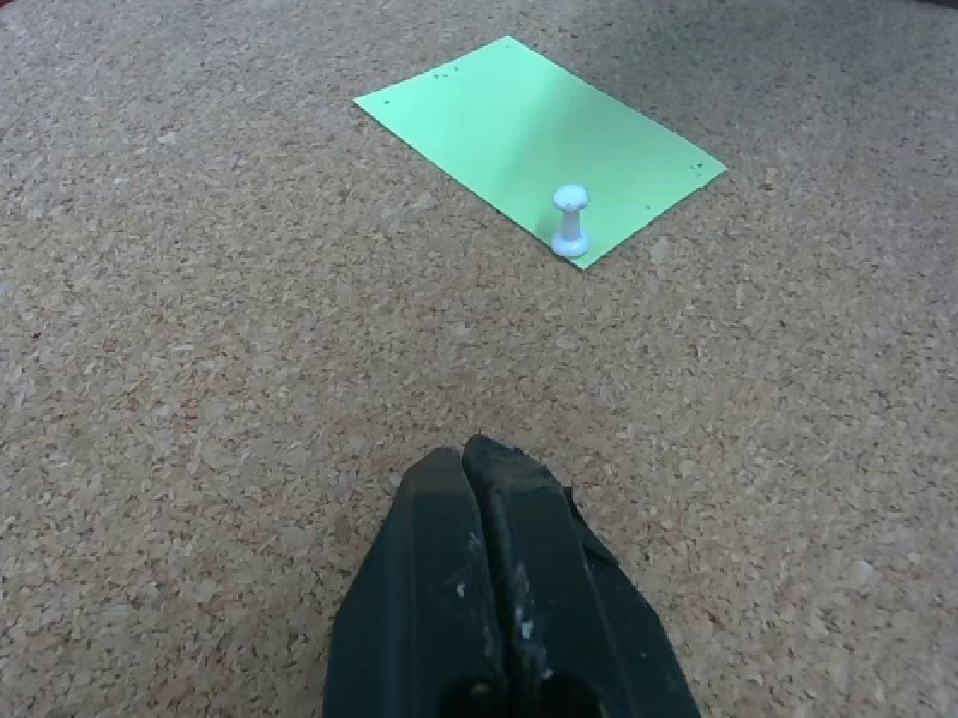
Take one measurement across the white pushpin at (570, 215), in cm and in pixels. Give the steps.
Physical size ≈ 1.4 cm
Opposite edges: (570, 185), (570, 257)
Size in pixels = 257 - 185 = 72 px
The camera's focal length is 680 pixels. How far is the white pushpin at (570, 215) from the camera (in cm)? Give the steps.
Depth = focal length * physical size / size in pixels = 680 * 1.4 / 72 = 13.2 cm
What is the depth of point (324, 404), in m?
0.114
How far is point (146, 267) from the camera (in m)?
0.131
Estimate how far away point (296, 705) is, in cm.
8.9
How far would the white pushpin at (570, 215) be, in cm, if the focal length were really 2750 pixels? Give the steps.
Depth = focal length * physical size / size in pixels = 2750 * 1.4 / 72 = 53.5 cm
